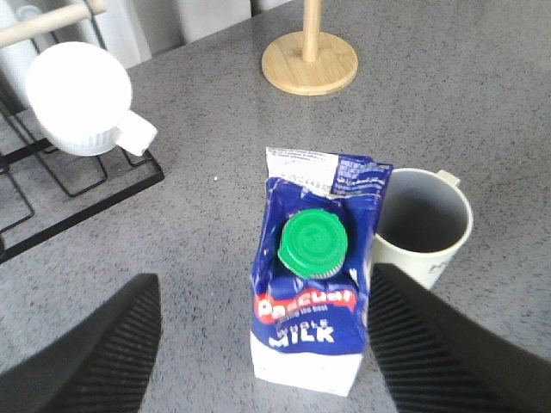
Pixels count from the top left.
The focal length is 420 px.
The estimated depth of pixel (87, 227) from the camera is 0.442 metres.
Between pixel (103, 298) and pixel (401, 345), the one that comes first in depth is pixel (401, 345).
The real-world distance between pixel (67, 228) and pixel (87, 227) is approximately 0.020 metres.
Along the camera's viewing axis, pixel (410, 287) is 0.097 metres out.
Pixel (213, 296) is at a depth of 0.392 metres.
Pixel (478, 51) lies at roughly 0.592 metres from the camera.
